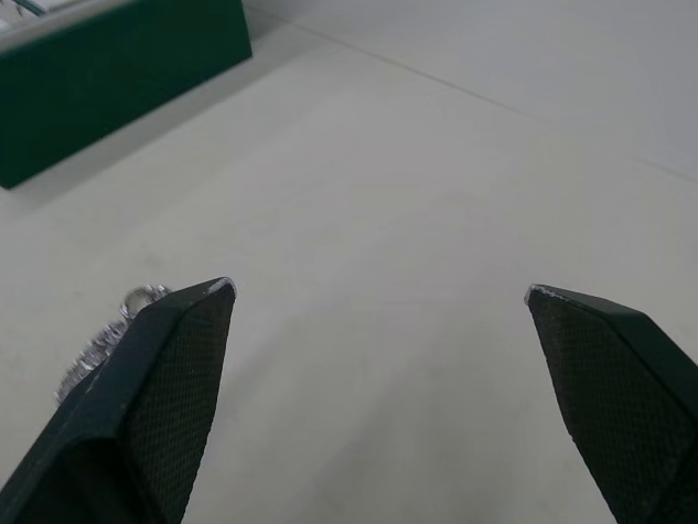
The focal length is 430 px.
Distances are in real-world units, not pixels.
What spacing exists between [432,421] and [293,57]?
25.3 centimetres

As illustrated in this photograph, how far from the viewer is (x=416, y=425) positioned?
122mm

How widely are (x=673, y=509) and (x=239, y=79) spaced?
284mm

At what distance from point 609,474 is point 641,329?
0.082ft

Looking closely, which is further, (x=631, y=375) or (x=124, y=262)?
(x=124, y=262)

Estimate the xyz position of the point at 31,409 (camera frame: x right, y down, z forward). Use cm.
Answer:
(-11.0, 5.1, 14.9)

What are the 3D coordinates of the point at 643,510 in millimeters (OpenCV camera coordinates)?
(44, 37, 64)

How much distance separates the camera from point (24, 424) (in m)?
0.146

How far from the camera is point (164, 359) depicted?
0.063m

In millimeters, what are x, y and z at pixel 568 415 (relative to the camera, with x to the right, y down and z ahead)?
(44, 30, 85)

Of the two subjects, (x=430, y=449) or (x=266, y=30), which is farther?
(x=266, y=30)

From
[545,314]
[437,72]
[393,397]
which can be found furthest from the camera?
[437,72]

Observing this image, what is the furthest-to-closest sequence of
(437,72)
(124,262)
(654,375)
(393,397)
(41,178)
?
1. (437,72)
2. (41,178)
3. (124,262)
4. (393,397)
5. (654,375)

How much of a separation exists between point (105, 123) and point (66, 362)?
14.1cm

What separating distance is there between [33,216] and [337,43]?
213 mm

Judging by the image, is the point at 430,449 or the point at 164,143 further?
the point at 164,143

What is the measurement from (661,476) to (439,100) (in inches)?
8.91

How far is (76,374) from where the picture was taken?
0.155 metres

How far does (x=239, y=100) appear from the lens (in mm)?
259

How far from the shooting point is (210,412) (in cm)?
8.2

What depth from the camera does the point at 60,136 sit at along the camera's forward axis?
223 mm

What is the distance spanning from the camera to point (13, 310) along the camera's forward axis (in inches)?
6.84

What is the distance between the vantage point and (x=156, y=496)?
0.060 meters
